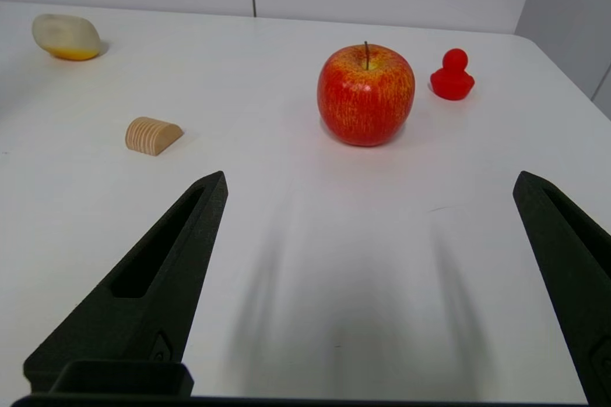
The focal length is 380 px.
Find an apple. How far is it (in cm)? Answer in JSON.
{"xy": [365, 80], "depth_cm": 27.7}
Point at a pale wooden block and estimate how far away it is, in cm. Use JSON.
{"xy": [153, 134], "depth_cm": 28.3}
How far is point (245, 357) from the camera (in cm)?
17.7
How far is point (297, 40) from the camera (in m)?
0.520
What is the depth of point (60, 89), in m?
0.378
